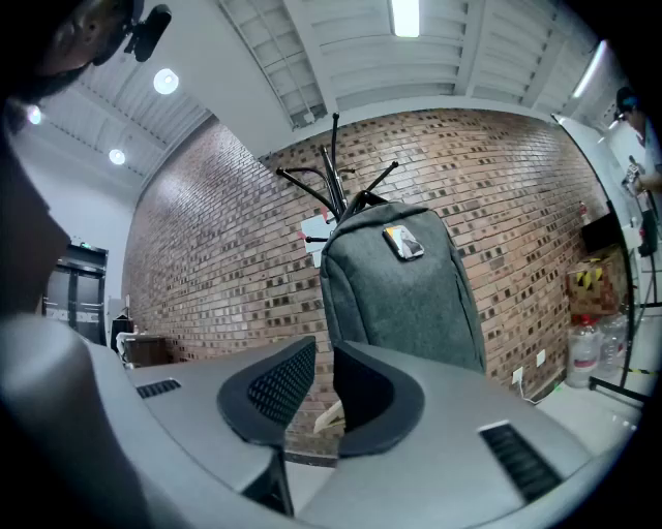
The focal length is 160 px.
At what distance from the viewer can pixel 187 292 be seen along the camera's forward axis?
1.161 meters

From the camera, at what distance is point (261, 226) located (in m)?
1.043

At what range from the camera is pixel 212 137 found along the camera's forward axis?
65.89 inches

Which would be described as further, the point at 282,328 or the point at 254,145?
the point at 254,145

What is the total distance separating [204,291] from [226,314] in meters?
0.336

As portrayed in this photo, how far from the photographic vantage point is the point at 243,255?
1.039 metres

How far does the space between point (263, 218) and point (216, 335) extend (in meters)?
0.972

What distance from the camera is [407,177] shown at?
851 mm

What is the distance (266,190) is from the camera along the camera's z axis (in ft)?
3.602

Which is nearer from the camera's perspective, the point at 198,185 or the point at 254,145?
the point at 254,145

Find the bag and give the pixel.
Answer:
[403, 284]

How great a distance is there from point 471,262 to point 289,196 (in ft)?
3.950

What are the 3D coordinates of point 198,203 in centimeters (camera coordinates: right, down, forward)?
(-145.4, -66.1, 136.1)

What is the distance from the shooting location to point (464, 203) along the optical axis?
0.734 meters

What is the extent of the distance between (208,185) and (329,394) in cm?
218.6

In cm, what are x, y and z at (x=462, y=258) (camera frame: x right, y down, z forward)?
(72.0, -2.1, 69.5)

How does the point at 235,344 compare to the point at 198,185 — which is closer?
the point at 235,344

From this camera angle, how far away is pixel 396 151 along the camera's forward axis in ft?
2.947
